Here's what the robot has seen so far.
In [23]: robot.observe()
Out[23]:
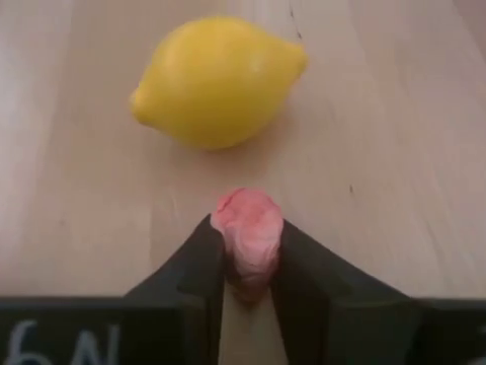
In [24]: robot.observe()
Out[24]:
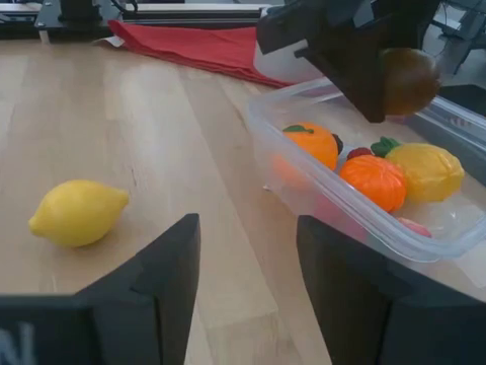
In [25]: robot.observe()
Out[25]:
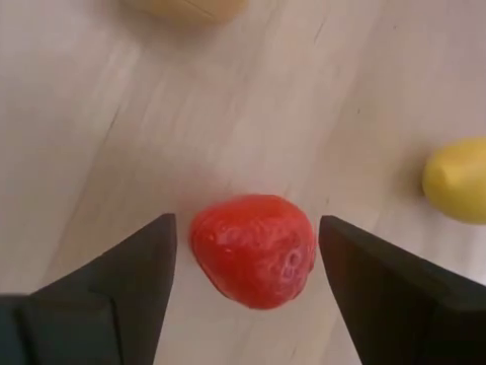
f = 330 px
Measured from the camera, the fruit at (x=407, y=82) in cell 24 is 23 centimeters away.
